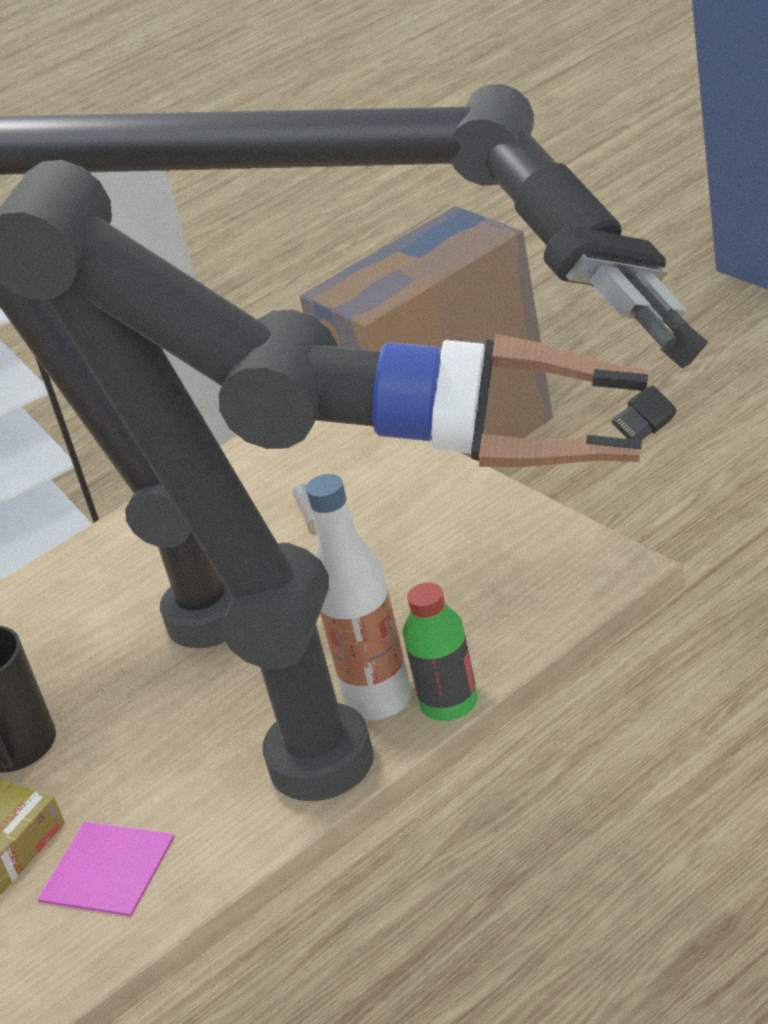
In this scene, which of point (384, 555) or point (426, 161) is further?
point (384, 555)

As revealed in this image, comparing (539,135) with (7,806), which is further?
(539,135)

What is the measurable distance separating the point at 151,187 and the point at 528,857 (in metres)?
1.21

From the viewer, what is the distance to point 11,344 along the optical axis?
3.97m

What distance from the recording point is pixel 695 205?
3.90m

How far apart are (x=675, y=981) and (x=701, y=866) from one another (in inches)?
7.58

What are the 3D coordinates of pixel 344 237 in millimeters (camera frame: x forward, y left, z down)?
(4076, 88, -613)

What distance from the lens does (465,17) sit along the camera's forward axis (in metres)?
4.97

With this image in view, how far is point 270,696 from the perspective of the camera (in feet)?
4.84

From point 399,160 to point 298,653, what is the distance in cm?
41.9

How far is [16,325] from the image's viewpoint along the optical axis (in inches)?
60.03

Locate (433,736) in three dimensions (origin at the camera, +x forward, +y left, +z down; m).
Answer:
(1.541, -0.042, 0.189)

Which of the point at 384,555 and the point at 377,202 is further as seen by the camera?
the point at 377,202

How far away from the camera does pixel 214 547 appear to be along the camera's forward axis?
1375mm

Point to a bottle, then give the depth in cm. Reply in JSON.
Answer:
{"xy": [438, 655], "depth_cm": 150.9}

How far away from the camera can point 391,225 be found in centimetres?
408.0

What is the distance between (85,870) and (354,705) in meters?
0.26

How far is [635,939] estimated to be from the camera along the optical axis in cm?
237.1

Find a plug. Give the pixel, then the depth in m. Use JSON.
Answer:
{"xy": [644, 414], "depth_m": 1.240}
